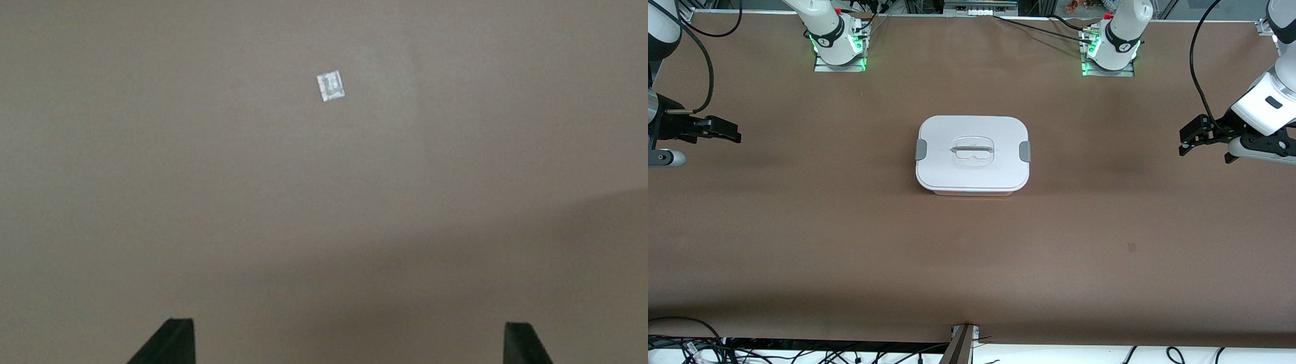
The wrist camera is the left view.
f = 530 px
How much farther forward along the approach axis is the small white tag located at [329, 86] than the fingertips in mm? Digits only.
407
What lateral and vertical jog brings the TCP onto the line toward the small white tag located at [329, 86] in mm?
left 49, up 80
